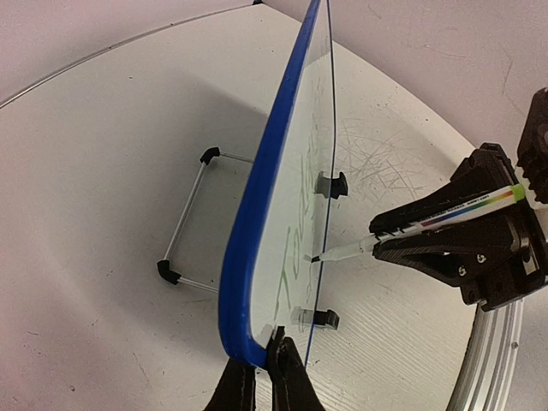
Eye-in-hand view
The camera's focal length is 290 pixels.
From the lens, the marker is about 4.7 in away.
I need to move sideways to line up with the marker, and the move is 5.0 in right.
In the wrist camera image, pointing straight at the marker requires the gripper to move up.
